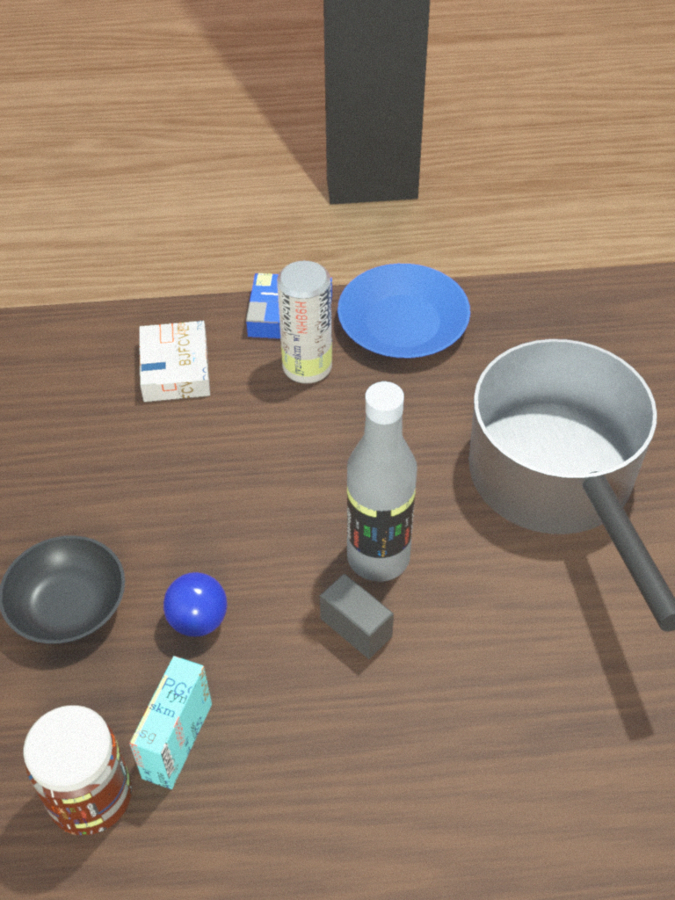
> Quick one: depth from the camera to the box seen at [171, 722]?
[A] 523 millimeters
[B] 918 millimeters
[B]
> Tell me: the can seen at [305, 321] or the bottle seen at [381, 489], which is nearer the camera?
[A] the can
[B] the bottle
[B]
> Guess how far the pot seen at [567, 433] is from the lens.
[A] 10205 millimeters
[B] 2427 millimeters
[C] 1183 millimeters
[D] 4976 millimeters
[C]
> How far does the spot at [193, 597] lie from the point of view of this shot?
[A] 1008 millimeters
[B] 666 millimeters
[A]
